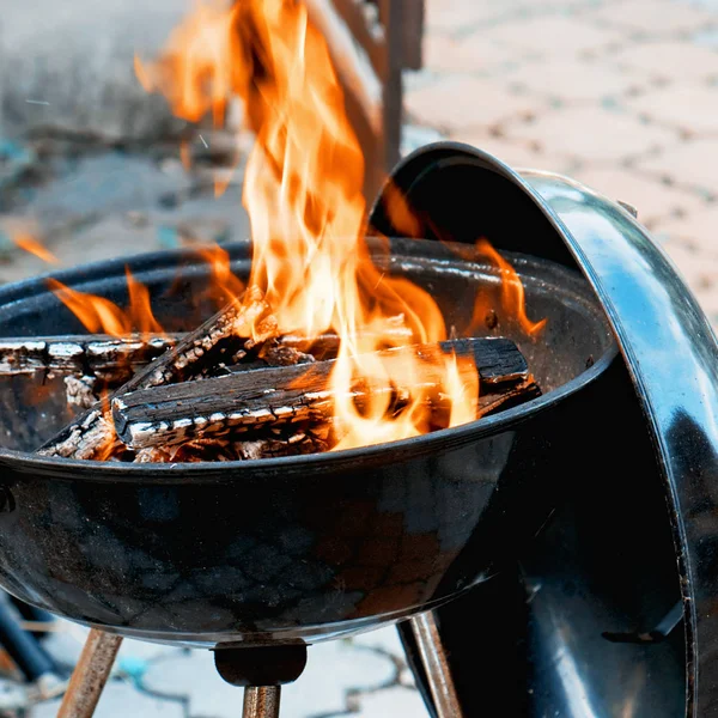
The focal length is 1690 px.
**Tell me how long the charred wood log @ (309, 393) is, end to end. I need it in feet.**
1.0 ft

**At what distance from the camera does the charred wood log @ (309, 393) appear? I need it in feet.**
4.2 ft

